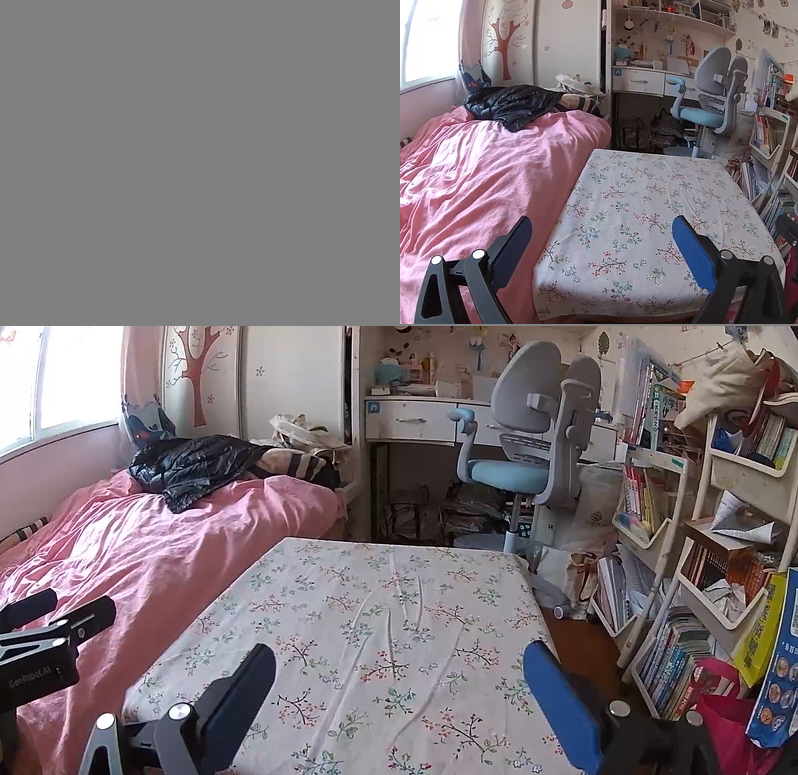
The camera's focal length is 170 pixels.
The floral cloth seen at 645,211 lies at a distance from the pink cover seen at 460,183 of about 0.451 m.
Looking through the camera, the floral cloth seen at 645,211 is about 0.363 m away.
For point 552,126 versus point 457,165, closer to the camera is point 457,165.
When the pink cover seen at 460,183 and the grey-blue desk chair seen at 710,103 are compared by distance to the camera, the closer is the pink cover.
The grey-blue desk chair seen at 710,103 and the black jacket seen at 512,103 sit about 1.121 m from each other.
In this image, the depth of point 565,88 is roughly 1.190 m.
